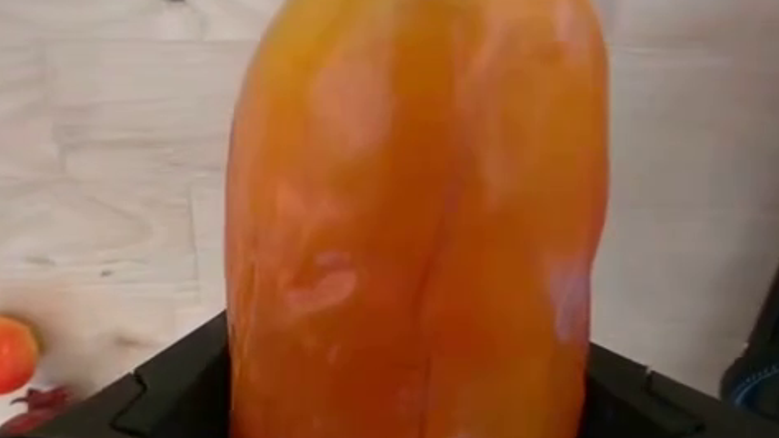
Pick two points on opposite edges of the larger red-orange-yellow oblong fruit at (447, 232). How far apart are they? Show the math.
True span ≈ 4.9 cm
Endpoints: (226, 232), (600, 232)
Span in pixels = 600 - 226 = 374 px
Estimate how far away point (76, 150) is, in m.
0.18
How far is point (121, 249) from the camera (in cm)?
19.7
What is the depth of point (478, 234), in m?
0.06
